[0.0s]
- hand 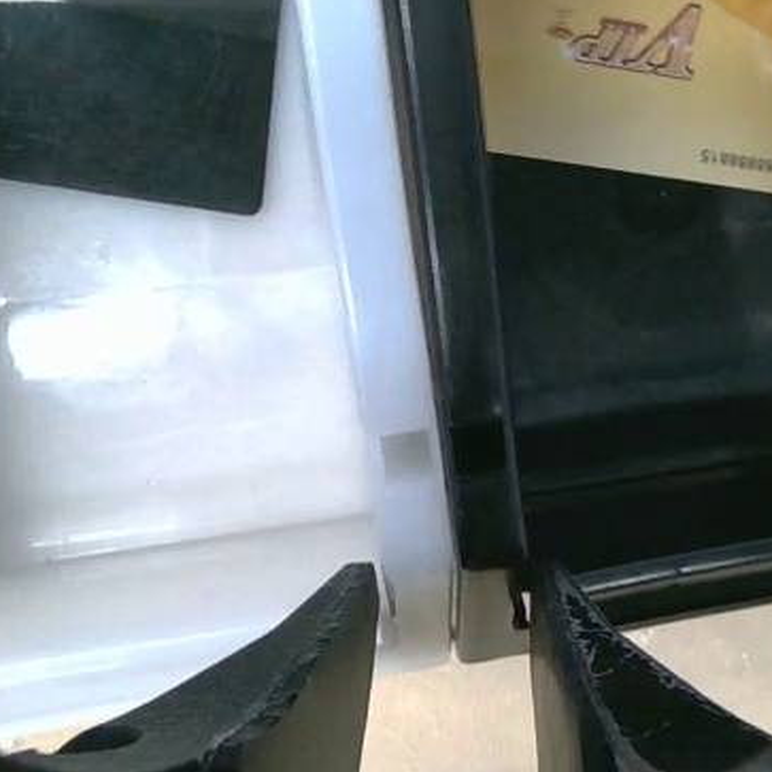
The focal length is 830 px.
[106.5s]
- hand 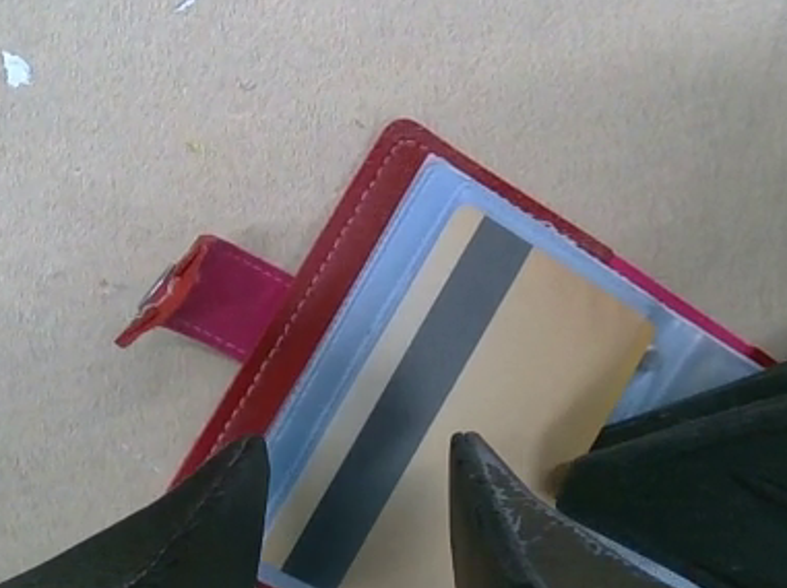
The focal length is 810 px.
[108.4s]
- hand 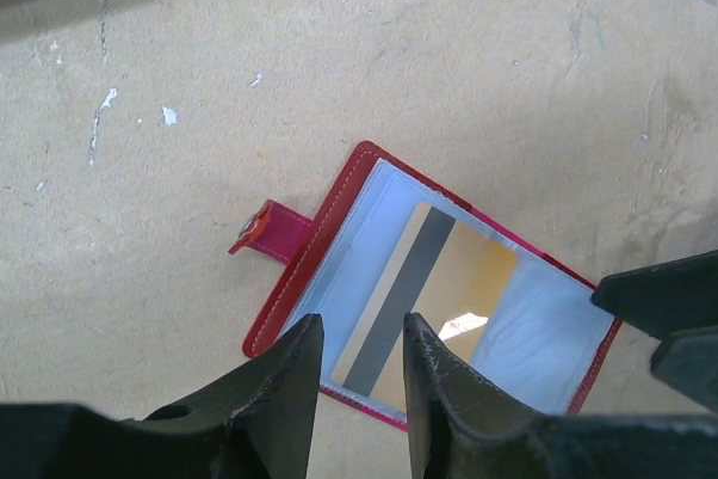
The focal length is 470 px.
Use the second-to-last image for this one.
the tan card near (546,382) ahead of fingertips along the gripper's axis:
2.5 cm
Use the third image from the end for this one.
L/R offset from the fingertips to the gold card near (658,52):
right by 4.5 cm
